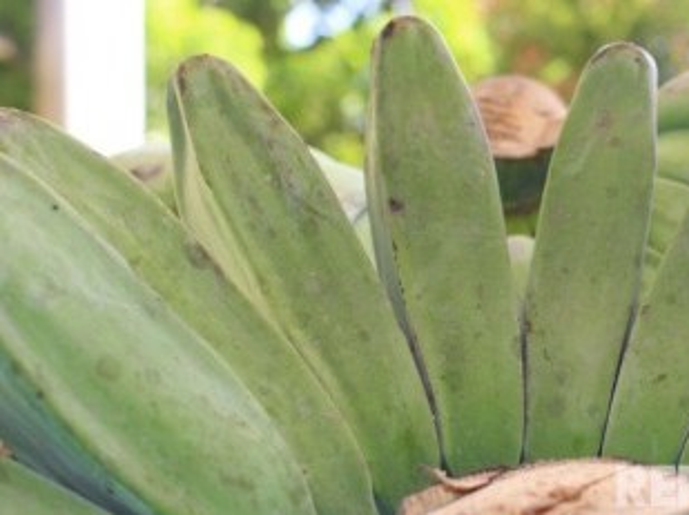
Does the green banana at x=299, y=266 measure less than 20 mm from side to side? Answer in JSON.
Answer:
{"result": false}
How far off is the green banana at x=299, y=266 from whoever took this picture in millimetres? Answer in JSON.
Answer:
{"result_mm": 752}
